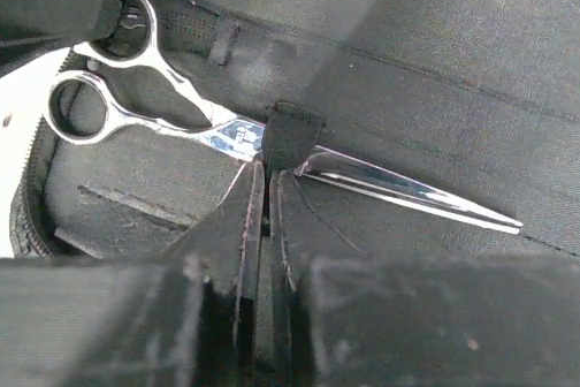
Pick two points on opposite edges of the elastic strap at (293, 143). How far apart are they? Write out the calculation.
Real size ≈ 1.6 cm
Opposite edges: (264, 133), (313, 150)
Apparent size = sqrt((313 - 264)^2 + (150 - 133)^2) = 52 px
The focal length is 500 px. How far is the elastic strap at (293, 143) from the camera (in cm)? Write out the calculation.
Depth = focal length * real size / apparent size = 500 * 1.6 / 52 = 15.4 cm
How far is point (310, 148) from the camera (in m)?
0.152
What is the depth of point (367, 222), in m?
0.160
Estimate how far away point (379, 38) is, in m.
0.153
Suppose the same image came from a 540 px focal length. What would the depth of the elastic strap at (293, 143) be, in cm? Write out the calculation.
Depth = focal length * real size / apparent size = 540 * 1.6 / 52 = 16.6 cm
